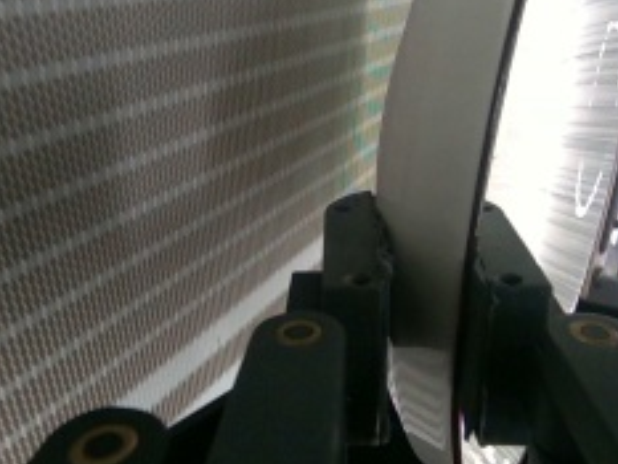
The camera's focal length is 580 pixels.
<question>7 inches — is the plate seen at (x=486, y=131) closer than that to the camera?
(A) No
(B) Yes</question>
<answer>B</answer>
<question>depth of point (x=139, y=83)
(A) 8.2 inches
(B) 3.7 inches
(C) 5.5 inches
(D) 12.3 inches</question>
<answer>C</answer>
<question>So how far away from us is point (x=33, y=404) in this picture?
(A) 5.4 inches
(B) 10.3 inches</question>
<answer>A</answer>
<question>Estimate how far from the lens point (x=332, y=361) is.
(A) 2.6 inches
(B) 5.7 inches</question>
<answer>A</answer>
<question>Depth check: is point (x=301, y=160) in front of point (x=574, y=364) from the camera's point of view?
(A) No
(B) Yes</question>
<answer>A</answer>
